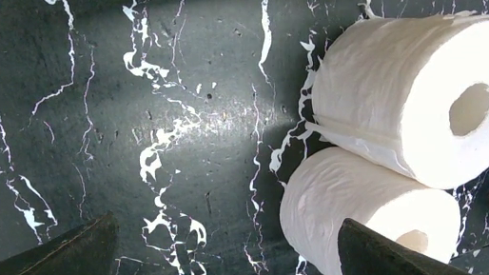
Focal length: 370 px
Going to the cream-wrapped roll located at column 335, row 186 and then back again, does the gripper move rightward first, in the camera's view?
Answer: yes
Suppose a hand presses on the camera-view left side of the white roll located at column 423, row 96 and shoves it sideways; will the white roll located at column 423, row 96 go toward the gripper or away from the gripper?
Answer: away from the gripper
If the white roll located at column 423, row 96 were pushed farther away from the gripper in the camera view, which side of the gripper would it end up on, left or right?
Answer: right
